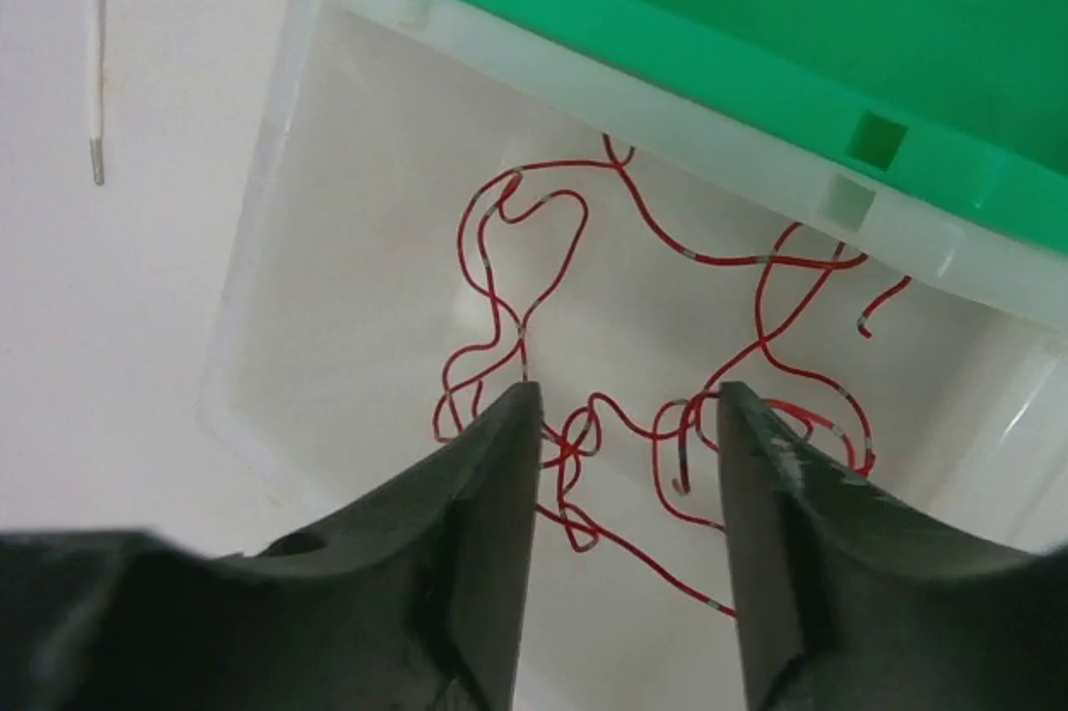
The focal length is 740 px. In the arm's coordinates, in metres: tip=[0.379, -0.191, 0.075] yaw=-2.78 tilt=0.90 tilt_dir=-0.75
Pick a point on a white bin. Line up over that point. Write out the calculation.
White bin: at (428, 96)
Where the gripper would land: (735, 350)
Offset right in the picture: about -0.065 m
Offset up in the picture: about 0.066 m
Picture right, in the arm's axes = (cos(yaw), sin(yaw)) = (cos(-2.78), sin(-2.78)) = (-0.935, -0.354)
Picture up, in the arm's axes = (-sin(yaw), cos(yaw)) = (0.354, -0.935)
Move = offset right * picture right + offset up * picture up = -0.065 * (-0.935, -0.354) + 0.066 * (0.354, -0.935) = (0.084, -0.039) m
Target = tip + move = (0.379, -0.191) + (0.084, -0.039) = (0.463, -0.230) m
Distance to move = sqrt(0.084^2 + (-0.039)^2) = 0.093 m
Lined up before the move (within 0.02 m)? 0.093 >= 0.02, so no
